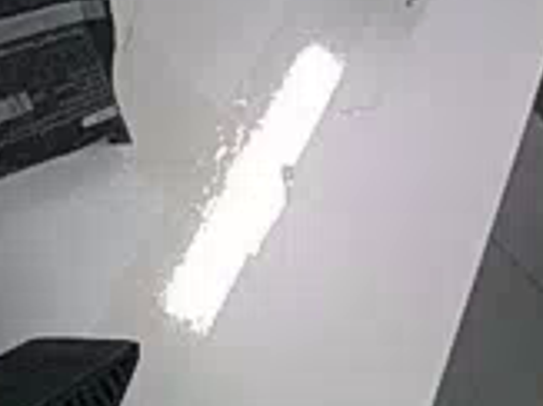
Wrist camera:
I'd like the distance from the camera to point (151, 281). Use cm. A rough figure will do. 32 cm
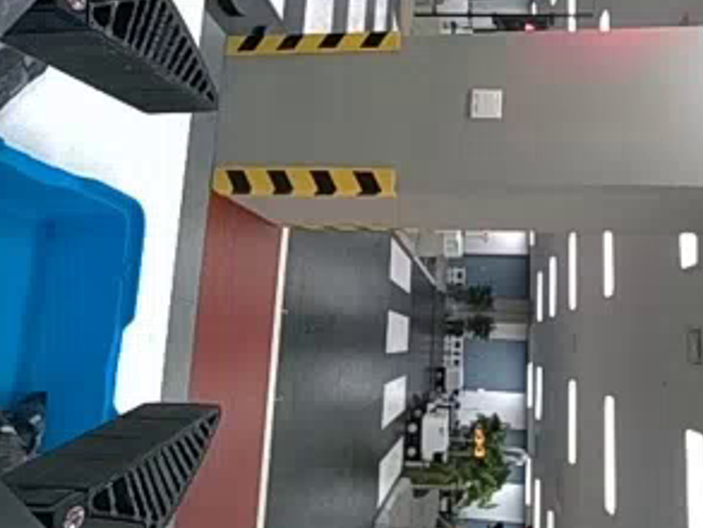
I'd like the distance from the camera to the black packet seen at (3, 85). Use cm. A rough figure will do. 43 cm
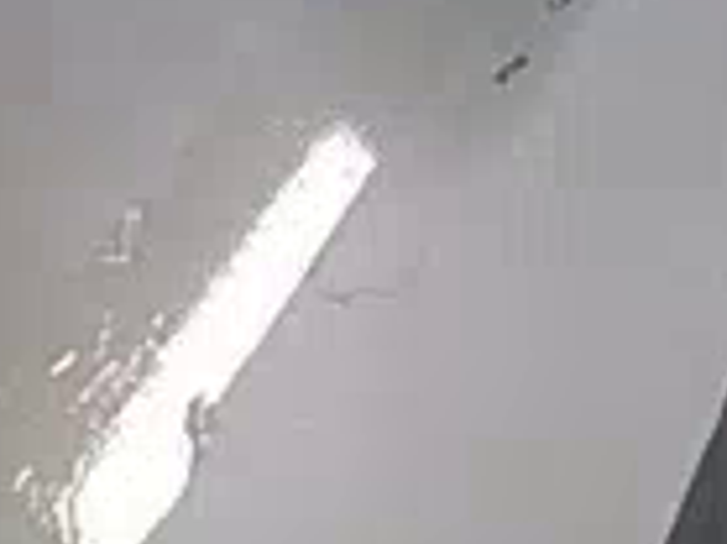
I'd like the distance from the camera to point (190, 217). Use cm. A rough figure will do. 27 cm
